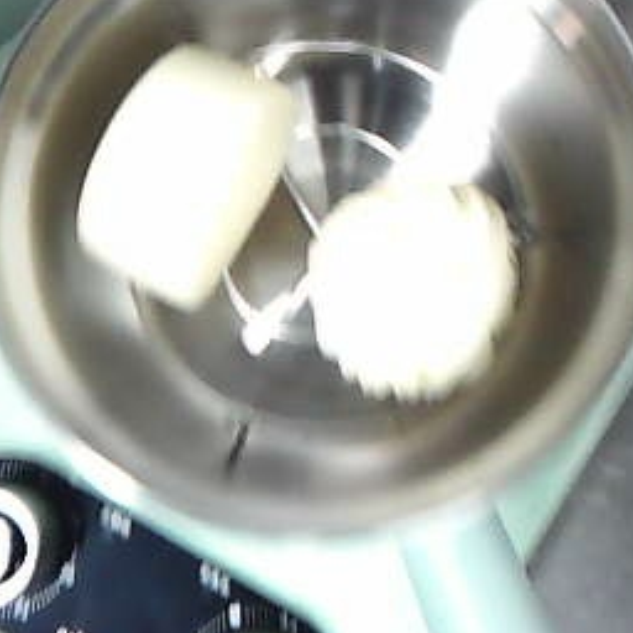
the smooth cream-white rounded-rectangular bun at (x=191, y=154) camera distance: 10.1 inches
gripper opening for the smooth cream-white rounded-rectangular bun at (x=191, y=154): 1.6 inches
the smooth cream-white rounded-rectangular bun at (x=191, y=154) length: 2.3 inches
